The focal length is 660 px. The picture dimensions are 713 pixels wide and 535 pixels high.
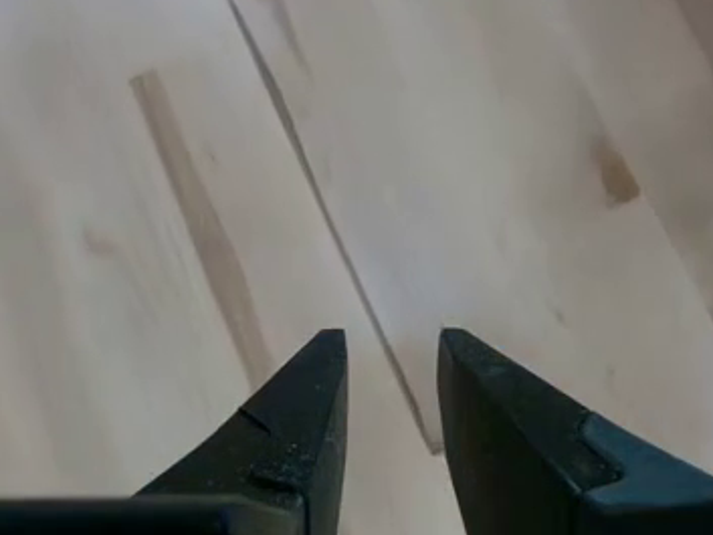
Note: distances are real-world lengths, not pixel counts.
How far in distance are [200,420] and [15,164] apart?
11.5 cm

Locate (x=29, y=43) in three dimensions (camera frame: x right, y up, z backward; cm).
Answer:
(-12.0, 8.2, -23.7)

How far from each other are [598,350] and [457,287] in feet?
0.142

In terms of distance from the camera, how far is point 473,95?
0.662ft

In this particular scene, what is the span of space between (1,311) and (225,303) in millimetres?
84

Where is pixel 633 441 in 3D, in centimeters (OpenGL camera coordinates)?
(2.9, -1.8, -6.9)

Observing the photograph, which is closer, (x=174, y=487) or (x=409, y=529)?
(x=174, y=487)

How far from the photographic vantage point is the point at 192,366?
213 millimetres

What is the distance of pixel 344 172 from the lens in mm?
208

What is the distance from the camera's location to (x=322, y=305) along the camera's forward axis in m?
0.206

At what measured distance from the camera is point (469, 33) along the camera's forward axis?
204 mm

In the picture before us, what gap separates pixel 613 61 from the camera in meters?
0.194

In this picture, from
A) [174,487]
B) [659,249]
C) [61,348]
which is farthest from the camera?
[61,348]

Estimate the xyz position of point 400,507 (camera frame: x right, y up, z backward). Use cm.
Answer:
(1.3, -7.1, -19.6)

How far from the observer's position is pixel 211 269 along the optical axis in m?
0.214

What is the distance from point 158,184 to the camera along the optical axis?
0.221 meters

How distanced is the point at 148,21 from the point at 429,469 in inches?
6.93

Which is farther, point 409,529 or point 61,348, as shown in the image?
point 61,348

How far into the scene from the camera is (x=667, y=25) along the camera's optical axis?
0.192 m

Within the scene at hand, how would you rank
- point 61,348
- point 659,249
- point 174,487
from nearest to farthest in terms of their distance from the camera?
point 174,487, point 659,249, point 61,348

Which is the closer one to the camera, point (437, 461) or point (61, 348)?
point (437, 461)

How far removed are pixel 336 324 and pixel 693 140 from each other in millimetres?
116

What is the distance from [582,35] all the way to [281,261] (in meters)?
0.114
